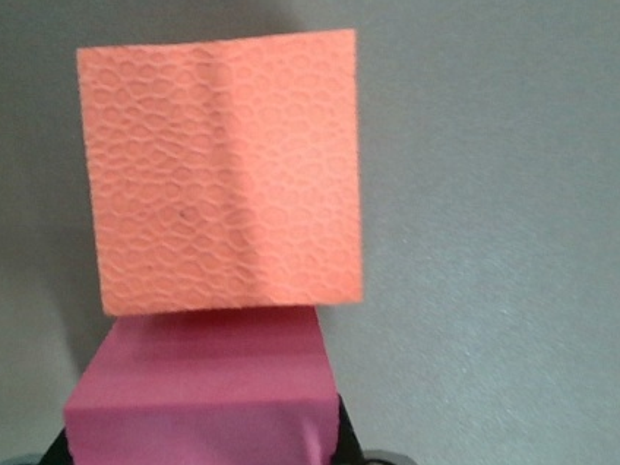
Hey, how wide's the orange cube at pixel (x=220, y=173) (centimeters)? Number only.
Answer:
5.8
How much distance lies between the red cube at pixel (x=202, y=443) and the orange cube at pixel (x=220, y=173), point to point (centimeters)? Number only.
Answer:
6.1
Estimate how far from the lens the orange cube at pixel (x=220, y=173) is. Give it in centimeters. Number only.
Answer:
12.1
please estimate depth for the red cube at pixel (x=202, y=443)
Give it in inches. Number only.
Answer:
5.0
